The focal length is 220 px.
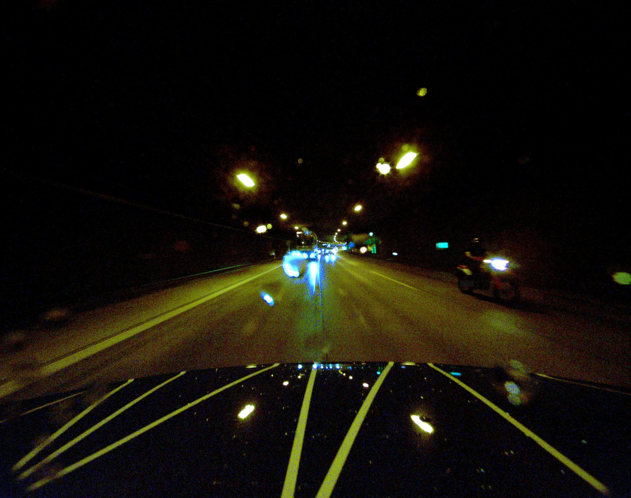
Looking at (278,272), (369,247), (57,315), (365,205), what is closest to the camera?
(57,315)

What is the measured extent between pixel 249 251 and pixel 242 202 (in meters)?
10.6

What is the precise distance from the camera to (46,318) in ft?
18.1

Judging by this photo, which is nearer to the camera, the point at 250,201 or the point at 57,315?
the point at 57,315

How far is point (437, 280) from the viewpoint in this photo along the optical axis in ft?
27.5

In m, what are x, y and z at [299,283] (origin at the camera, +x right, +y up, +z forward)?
(-0.85, -1.56, 10.89)

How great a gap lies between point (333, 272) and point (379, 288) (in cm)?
648

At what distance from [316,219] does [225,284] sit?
15409 mm

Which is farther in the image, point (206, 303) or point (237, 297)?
point (237, 297)

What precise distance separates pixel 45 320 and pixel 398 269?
17044 millimetres

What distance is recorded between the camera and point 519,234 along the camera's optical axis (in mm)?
9368

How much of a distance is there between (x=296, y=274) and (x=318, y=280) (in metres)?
3.30

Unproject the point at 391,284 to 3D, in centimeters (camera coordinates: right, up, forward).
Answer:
(336, -150, 1000)

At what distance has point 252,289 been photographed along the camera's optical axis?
9.74 meters

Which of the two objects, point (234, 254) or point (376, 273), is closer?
point (376, 273)

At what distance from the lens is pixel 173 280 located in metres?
11.5

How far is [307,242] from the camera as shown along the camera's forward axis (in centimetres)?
3189

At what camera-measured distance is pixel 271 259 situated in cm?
3405

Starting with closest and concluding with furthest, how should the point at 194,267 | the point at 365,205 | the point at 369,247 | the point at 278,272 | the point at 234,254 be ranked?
the point at 194,267 → the point at 278,272 → the point at 365,205 → the point at 234,254 → the point at 369,247

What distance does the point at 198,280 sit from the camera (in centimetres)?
1207

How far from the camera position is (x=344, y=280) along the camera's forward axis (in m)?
11.8

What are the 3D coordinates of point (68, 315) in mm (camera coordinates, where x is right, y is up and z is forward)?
(-6490, -1677, 5799)

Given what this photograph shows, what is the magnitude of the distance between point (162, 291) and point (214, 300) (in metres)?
3.29
